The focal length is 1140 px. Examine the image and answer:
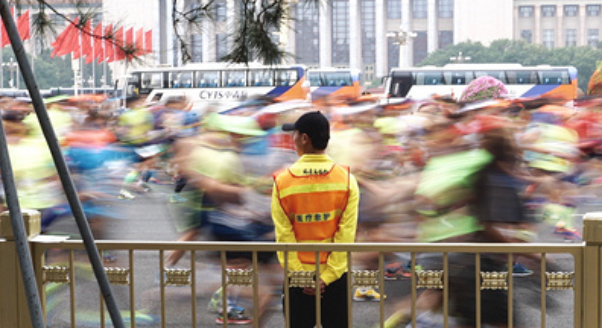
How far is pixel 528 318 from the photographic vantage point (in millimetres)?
6900

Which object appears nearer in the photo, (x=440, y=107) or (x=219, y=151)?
(x=219, y=151)

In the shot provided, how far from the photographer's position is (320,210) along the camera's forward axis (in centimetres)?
550

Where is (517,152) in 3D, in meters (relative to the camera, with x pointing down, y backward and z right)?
(-0.07, -7.14, 1.34)

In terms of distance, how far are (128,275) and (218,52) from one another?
44.5 inches

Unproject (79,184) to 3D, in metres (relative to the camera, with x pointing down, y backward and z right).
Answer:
(0.18, -10.27, -2.00)

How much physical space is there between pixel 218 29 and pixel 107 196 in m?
5.05

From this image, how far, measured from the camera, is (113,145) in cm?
1169

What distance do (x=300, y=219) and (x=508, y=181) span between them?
5.51ft

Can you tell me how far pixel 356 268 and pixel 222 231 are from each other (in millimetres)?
1127

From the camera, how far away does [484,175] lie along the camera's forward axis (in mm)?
6718

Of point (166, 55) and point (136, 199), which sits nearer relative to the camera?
point (166, 55)

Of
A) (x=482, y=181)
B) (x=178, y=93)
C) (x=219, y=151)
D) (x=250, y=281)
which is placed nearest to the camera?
(x=250, y=281)

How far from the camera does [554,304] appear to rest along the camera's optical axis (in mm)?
7191

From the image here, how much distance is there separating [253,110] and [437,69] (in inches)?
1447

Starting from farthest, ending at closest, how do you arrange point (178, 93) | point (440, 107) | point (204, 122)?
point (178, 93) → point (440, 107) → point (204, 122)

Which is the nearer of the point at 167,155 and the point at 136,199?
the point at 167,155

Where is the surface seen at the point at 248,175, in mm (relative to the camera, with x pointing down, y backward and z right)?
(90, -9030, -414)

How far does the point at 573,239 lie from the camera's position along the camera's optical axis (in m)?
13.5

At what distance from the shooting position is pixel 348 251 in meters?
4.96

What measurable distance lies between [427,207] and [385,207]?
2.53ft

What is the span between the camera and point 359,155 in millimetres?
9672

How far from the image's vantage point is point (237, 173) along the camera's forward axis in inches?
354
